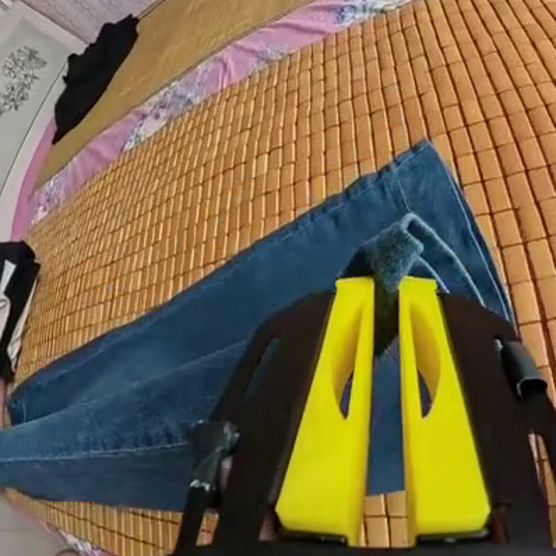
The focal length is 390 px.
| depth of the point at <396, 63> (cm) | 56 |
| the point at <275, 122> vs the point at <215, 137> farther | point at <215, 137> |
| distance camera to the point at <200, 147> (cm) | 81 |
